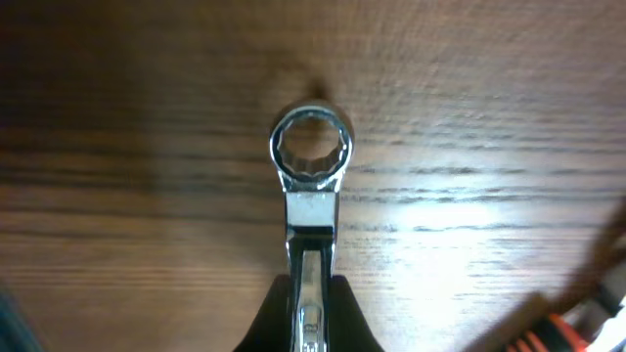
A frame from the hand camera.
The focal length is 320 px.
The depth gap between the surface at (91, 43) and the farther surface at (368, 309) is 4 centimetres.
Looking through the camera, the surface at (393, 191) is about 9 centimetres away.
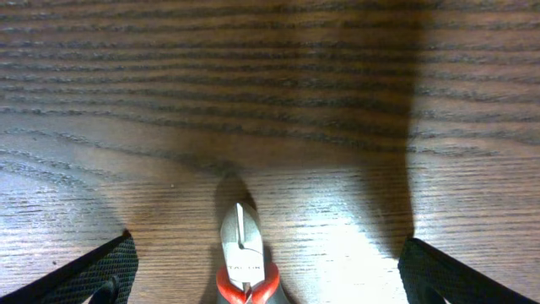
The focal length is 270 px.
Looking through the camera, the surface at (384, 203) is about 9 centimetres away.
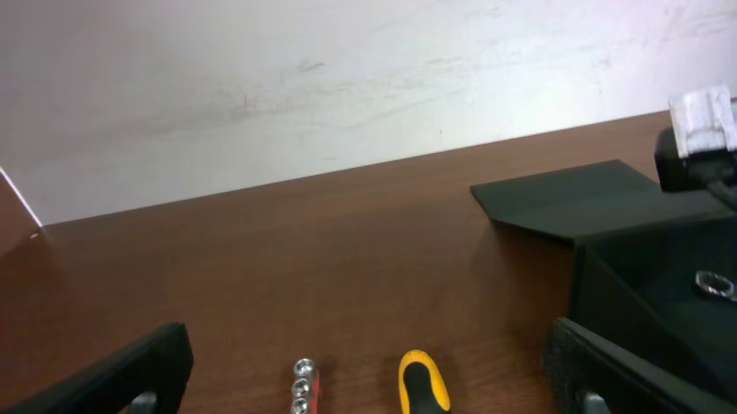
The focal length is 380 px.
Looking through the camera, the surface at (365, 61) is about 55 centimetres away.
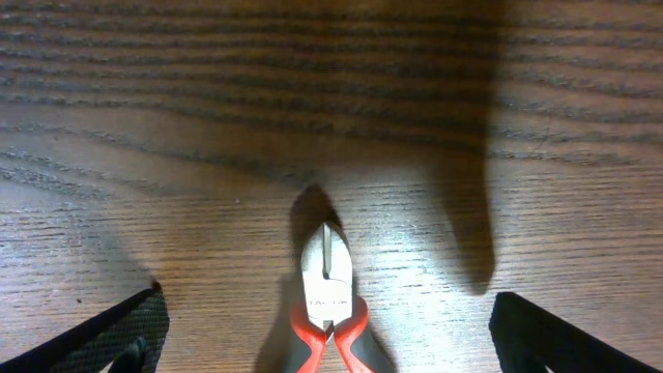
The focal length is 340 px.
Looking through the camera, the surface at (275, 87) is about 7 centimetres away.
